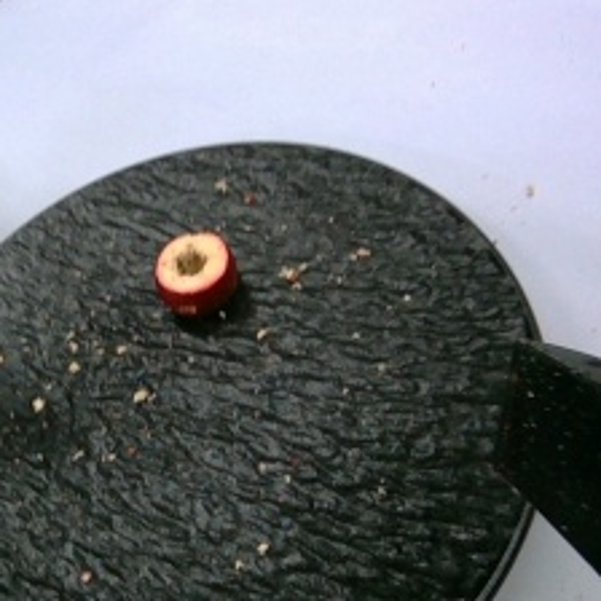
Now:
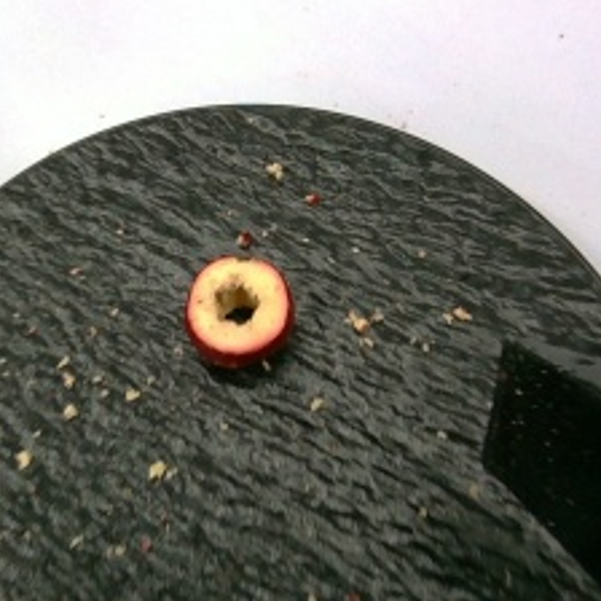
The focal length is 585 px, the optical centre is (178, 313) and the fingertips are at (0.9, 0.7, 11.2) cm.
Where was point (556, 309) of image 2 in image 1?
[433, 240]
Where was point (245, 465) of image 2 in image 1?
[206, 387]
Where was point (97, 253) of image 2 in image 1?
[94, 259]
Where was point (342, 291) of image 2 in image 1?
[276, 256]
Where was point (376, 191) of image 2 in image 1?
[295, 187]
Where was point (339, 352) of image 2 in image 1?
[277, 297]
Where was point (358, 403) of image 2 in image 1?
[293, 329]
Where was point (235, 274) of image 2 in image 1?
[189, 244]
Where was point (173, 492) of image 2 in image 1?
[151, 412]
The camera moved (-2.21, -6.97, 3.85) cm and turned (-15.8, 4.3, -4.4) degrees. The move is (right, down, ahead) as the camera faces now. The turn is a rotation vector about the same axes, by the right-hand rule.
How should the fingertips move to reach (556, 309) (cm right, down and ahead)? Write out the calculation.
In image 1: (433, 240)
Lens distortion: small
With the camera's turn undone = (433, 240) rotated by (15.8, -4.3, 4.4) degrees = (409, 91)
Parallax in y = 91 − 309 = -218 px
Pixels from centre = 91 − 313 = -222 px
Depth = (focal length × move down − pixels from centre × move ahead) / parallax = (585 × (-6.97) − (-222) × 3.85) / (-218) = (-4077.45 − (-854.7)) / (-218) = -3222.75 / (-218) = 14.8 cm
Right of the camera = (x − centre x) × depth / focal length = (556 − 178) × 14.8 / 585 = 9.6 cm
Down from the camera = (y − centre y) × depth / focal length = (309 − 313) × 14.8 / 585 = -0.1 cm
From the fingertips = (right, down, depth) − fingertips = (9.6, -0.1, 14.8) − (0.9, 0.7, 11.2) = (8.7, -0.8, 3.6) cm
Would closing now pinch that exact spot? no
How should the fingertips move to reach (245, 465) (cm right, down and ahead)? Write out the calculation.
In image 1: (206, 387)
Lens distortion: small
With the camera's turn undone = (206, 387) rotated by (15.8, -4.3, 4.4) degrees = (162, 225)
Parallax in y = 225 − 465 = -240 px
Pixels from centre = 225 − 313 = -88 px
Depth = (focal length × move down − pixels from centre × move ahead) / parallax = (585 × (-6.97) − (-88) × 3.85) / (-240) = (-4077.45 − (-338.8)) / (-240) = -3738.65 / (-240) = 15.6 cm
Right of the camera = (x − centre x) × depth / focal length = (245 − 178) × 15.6 / 585 = 1.8 cm
Down from the camera = (y − centre y) × depth / focal length = (465 − 313) × 15.6 / 585 = 4.1 cm
From the fingertips = (right, down, depth) − fingertips = (1.8, 4.1, 15.6) − (0.9, 0.7, 11.2) = (0.9, 3.4, 4.4) cm
Would closing now pinch that exact spot? no
